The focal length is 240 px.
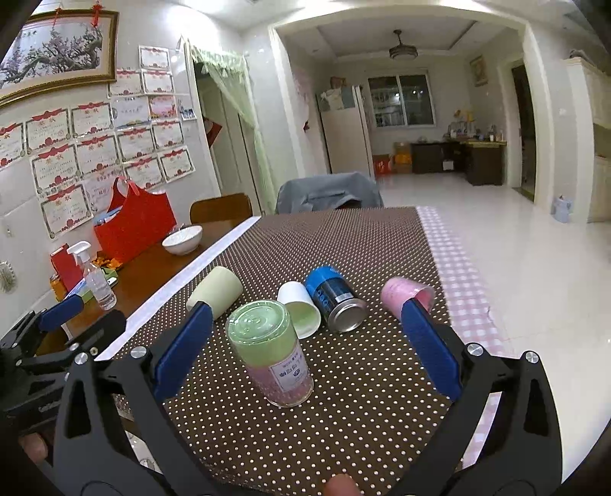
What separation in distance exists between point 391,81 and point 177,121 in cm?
426.2

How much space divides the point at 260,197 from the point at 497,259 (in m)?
2.498

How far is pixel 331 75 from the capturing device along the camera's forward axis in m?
3.958

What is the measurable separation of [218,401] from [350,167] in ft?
12.989

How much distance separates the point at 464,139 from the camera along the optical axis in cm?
334.1

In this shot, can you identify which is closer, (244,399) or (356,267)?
(244,399)

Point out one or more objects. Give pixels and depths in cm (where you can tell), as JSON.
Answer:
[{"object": "cream cup", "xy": [216, 292], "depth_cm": 43.8}, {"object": "dotted tablecloth", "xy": [344, 420], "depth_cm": 20.7}, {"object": "pink cup", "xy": [407, 298]}, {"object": "clear cup", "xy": [269, 353]}, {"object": "white cup", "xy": [300, 313], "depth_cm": 38.4}]

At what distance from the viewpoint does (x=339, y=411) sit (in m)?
0.220

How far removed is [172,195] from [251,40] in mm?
2187

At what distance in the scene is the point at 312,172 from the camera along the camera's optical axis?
114.67 inches

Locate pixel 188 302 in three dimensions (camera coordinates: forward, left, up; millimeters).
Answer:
(402, 225, -123)

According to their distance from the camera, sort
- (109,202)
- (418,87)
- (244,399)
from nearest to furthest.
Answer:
(244,399) → (109,202) → (418,87)

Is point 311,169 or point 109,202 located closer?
point 109,202

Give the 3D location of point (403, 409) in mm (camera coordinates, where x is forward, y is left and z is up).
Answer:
(202, -112, -196)

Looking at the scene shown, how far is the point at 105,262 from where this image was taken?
2.365ft

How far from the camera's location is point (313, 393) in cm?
24.9

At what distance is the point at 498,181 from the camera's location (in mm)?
2863

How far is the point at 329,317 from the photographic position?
1.071 ft
